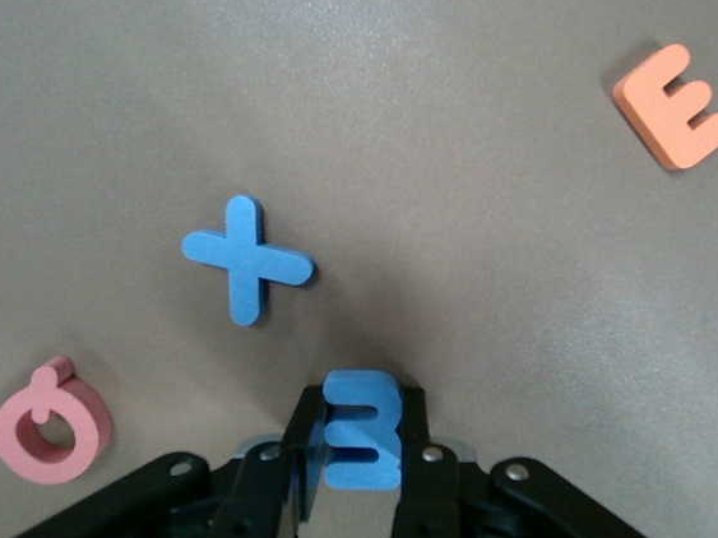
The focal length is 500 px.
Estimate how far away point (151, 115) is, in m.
0.144
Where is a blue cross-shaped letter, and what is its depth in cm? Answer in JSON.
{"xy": [245, 259], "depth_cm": 14.3}
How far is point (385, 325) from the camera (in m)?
0.154
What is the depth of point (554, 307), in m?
0.154
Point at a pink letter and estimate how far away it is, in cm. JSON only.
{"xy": [50, 421], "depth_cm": 15.8}
